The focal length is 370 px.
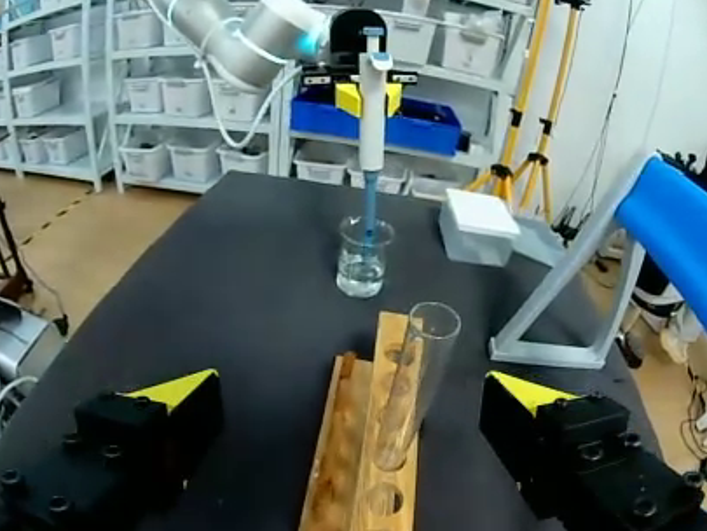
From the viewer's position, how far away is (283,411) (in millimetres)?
317

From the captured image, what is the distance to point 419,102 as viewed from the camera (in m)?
2.087

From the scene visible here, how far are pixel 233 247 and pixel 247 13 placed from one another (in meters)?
1.589

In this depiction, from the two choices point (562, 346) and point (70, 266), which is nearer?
point (562, 346)

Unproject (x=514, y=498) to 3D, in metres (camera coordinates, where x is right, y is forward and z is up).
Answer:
(0.140, 0.254, -0.207)

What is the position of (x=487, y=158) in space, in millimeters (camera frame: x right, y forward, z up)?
(713, 1802, 563)

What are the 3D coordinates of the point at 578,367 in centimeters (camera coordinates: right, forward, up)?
(28.0, 38.6, -13.1)

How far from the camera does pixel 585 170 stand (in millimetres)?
2154

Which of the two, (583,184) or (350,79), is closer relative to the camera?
(350,79)

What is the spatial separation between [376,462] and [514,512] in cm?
16.1

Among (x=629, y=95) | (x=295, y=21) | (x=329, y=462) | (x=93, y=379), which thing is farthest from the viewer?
(x=629, y=95)

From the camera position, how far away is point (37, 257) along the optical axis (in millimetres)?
1487

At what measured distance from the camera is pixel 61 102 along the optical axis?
2.251 metres

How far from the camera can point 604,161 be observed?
6.916ft

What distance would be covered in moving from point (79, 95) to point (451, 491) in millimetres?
3491

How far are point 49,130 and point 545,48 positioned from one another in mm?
3787

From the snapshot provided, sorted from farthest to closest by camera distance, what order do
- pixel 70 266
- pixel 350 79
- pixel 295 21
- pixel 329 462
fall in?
pixel 70 266 → pixel 295 21 → pixel 350 79 → pixel 329 462

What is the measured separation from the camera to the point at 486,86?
155.0 centimetres

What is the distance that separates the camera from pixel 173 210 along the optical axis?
2028mm

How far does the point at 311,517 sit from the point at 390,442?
0.110 meters

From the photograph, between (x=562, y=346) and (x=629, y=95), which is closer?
(x=562, y=346)

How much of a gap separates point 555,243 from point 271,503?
570 millimetres

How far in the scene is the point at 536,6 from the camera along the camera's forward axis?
1.249m
